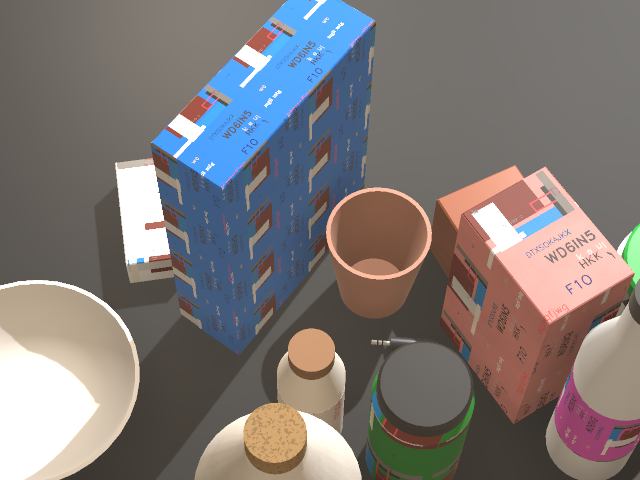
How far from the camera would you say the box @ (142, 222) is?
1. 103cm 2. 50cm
1

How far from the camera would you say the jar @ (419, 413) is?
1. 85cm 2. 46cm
1

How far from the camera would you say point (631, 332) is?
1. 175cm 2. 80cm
2

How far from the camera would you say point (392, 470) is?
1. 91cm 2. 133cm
1

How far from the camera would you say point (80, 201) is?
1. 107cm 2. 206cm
1

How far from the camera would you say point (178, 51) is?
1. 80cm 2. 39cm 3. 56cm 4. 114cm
4

